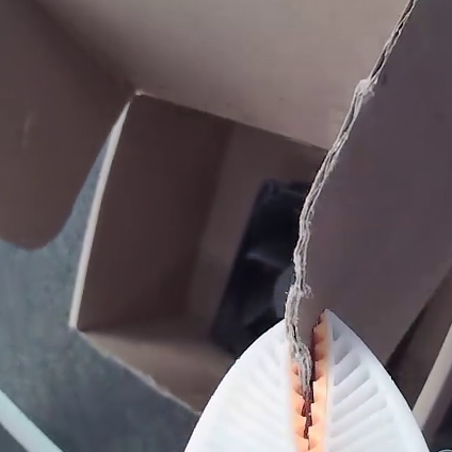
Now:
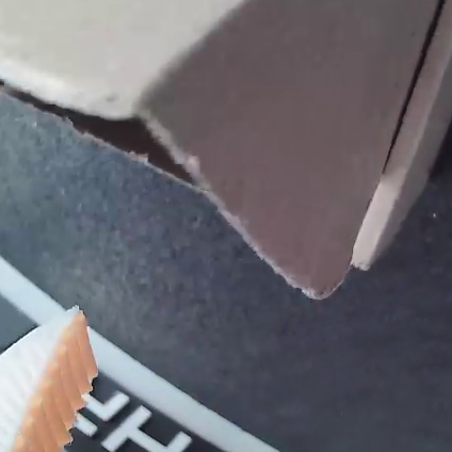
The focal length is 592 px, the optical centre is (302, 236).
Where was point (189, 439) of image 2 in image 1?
out of view
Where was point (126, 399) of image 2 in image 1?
out of view
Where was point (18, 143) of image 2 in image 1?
[89, 369]
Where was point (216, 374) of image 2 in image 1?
out of view
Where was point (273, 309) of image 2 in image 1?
out of view
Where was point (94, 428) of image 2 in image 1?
out of view
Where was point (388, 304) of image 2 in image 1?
out of view
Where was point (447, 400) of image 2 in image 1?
out of view
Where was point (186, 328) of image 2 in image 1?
out of view
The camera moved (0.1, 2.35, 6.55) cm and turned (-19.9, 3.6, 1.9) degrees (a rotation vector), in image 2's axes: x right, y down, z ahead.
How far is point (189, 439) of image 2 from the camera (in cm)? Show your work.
In image 1: out of view, so can't triangulate
Estimated depth ≈ 34.8 cm
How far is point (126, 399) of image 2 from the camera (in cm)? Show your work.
In image 1: out of view, so can't triangulate
Estimated depth ≈ 36.3 cm
